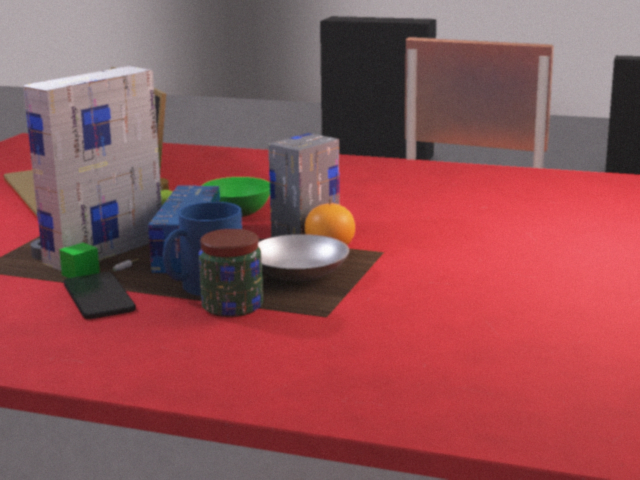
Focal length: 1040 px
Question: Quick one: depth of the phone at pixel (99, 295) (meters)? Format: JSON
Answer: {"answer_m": 1.45}

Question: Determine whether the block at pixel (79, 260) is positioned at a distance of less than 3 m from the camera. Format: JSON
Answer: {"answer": true}

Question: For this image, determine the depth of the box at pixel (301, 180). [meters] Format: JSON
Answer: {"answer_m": 1.61}

